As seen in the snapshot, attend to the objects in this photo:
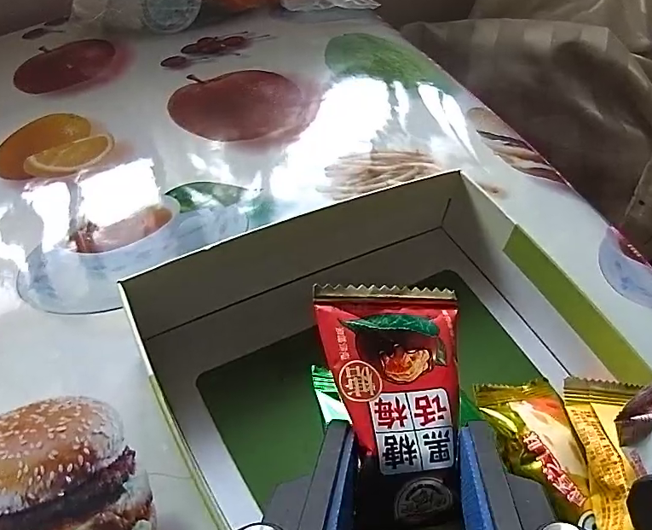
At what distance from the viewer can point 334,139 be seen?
0.956ft

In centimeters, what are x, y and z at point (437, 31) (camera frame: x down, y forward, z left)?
(-28.2, 57.5, -12.5)

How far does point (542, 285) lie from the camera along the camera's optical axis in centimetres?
19.8

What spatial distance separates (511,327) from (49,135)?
27.9 cm

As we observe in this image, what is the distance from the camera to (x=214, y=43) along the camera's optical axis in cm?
36.6

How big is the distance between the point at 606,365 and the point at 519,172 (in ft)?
0.458

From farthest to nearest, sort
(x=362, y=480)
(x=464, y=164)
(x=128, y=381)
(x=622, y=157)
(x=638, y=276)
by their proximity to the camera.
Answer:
1. (x=622, y=157)
2. (x=464, y=164)
3. (x=638, y=276)
4. (x=128, y=381)
5. (x=362, y=480)

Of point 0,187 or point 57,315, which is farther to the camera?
point 0,187

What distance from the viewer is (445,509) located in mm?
110

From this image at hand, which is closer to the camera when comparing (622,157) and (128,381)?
(128,381)

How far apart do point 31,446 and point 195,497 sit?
0.217ft

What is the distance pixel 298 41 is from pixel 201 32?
3.11 inches

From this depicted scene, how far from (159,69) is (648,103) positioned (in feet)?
1.631

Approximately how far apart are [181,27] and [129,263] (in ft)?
0.806

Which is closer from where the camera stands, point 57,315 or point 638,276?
point 57,315

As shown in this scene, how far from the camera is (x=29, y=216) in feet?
0.777

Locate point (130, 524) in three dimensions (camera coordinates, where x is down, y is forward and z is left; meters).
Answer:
(0.082, 0.149, 0.067)

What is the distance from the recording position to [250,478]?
162 millimetres

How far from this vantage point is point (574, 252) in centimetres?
24.2

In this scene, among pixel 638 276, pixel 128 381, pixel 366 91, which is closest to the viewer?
pixel 128 381

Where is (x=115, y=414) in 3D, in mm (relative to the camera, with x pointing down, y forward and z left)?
(52, 175, 78)

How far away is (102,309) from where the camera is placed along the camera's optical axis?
0.204 m

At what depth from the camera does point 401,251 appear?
226mm
